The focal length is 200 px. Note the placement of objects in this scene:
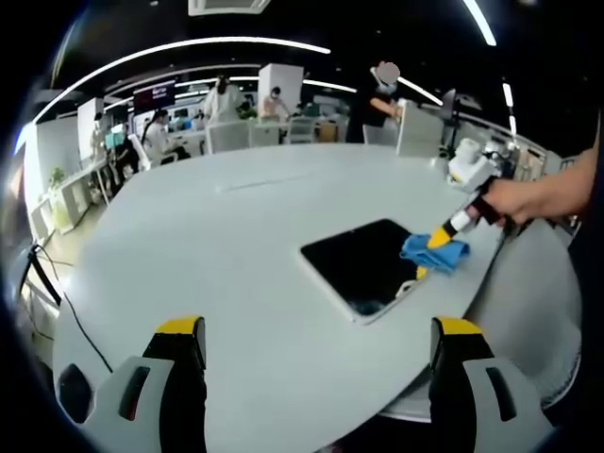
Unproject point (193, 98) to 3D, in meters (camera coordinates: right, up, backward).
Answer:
(-3.461, 3.789, -4.091)

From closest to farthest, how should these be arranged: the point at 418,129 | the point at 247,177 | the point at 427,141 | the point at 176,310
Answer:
the point at 176,310 < the point at 247,177 < the point at 418,129 < the point at 427,141

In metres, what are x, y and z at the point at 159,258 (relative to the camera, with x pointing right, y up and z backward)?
(-0.273, -0.050, -0.277)

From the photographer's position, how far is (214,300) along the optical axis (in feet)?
0.752

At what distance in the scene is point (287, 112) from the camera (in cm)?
476.5

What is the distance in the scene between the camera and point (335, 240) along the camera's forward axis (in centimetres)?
35.3

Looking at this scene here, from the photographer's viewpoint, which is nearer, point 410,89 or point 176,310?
point 176,310

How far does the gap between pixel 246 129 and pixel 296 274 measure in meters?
1.789

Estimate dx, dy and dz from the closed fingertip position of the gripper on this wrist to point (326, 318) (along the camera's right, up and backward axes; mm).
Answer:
(17, -55, -100)

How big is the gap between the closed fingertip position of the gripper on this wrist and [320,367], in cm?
10.2

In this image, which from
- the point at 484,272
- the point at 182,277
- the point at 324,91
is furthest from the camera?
the point at 324,91

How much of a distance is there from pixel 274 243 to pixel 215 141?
5.528 feet

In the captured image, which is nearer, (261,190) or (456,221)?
(456,221)

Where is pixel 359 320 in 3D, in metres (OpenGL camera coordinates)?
(0.054, -0.108, -0.218)

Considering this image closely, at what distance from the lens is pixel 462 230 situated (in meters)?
0.264

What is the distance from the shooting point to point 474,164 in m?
0.228

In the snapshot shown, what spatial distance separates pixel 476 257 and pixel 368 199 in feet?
1.045

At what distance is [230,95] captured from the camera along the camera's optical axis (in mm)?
1825

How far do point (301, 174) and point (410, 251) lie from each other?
475 millimetres

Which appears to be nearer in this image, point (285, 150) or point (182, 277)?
point (182, 277)

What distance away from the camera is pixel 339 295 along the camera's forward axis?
0.249 meters

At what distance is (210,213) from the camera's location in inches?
16.29

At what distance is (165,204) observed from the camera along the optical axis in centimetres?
44.8

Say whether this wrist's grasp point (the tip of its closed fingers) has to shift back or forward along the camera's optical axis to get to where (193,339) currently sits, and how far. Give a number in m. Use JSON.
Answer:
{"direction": "back", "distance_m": 0.050}

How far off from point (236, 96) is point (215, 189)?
209.1 cm

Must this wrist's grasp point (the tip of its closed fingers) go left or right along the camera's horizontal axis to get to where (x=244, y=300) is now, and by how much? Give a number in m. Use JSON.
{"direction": "left", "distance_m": 0.086}

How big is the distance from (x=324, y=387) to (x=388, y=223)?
1.138 ft
